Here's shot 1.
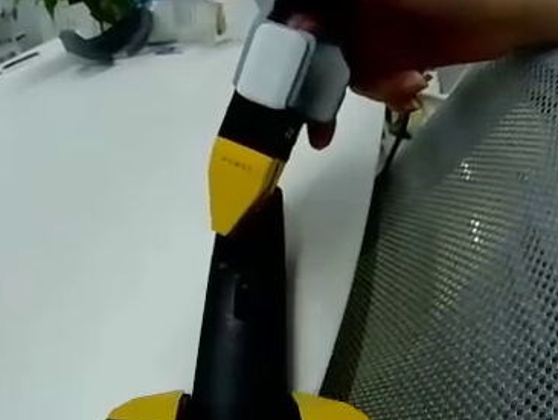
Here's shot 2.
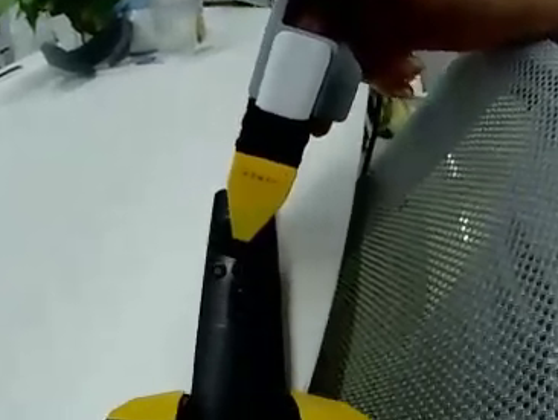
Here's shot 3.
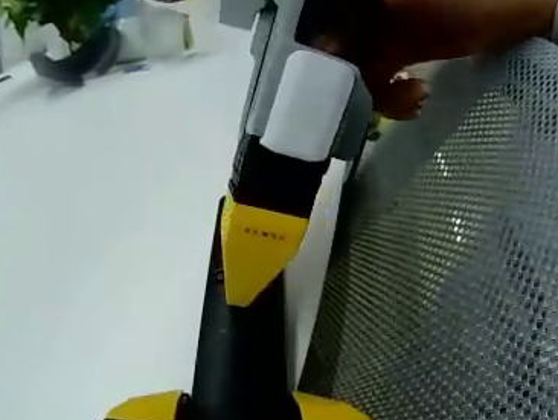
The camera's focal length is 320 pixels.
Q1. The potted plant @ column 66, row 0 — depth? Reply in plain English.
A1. The distance from the camera to the potted plant @ column 66, row 0 is 16.1 inches.

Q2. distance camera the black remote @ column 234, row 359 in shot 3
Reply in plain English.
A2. The black remote @ column 234, row 359 in shot 3 has a depth from the camera of 4.5 inches.

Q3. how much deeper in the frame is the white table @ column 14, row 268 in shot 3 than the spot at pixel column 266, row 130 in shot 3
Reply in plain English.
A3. Depth-wise, the white table @ column 14, row 268 in shot 3 exceeds the spot at pixel column 266, row 130 in shot 3 by 2.6 inches.

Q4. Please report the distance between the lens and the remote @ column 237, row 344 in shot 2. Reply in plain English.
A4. The z-distance from the camera to the remote @ column 237, row 344 in shot 2 is 4.6 inches.

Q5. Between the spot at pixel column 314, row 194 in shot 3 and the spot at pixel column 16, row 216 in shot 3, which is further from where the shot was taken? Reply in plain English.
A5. Of the spot at pixel column 16, row 216 in shot 3 and the spot at pixel column 314, row 194 in shot 3, the camera is farther from the spot at pixel column 16, row 216 in shot 3.

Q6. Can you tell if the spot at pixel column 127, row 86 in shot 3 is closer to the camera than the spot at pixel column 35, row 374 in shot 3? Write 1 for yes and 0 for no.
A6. 0

